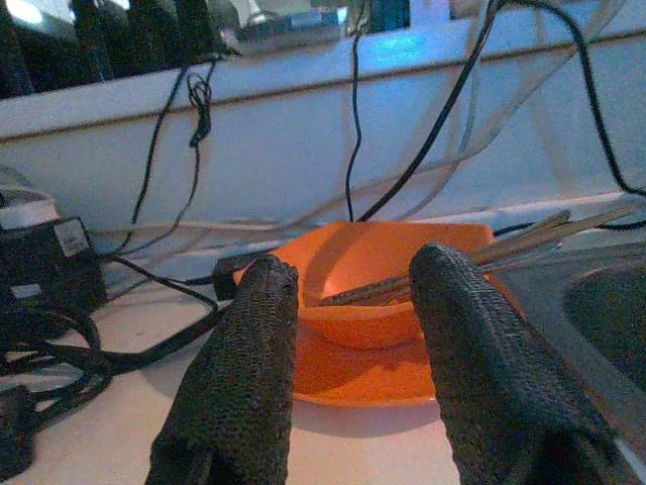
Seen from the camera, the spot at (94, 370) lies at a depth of 30.2 cm.
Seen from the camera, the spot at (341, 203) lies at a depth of 44.6 cm.
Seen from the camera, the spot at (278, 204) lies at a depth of 45.4 cm.
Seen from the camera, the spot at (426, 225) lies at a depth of 37.1 cm.
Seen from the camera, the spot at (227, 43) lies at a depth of 36.8 cm.
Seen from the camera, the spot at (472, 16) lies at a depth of 41.0 cm.
